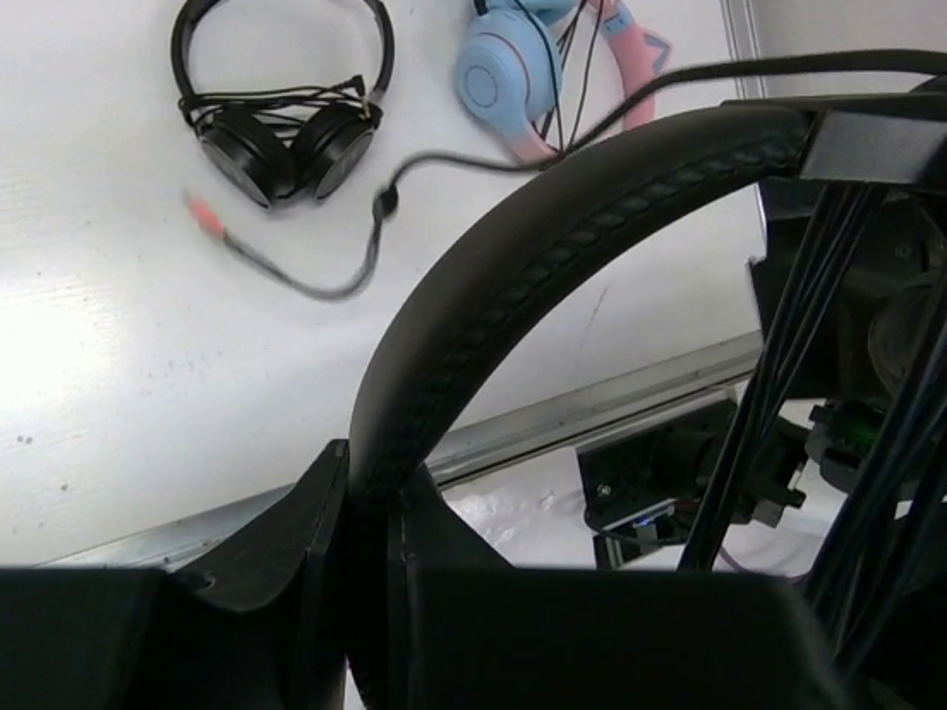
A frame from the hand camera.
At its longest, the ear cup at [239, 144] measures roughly 6.7 cm.
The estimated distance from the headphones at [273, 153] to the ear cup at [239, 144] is 2.2 cm.
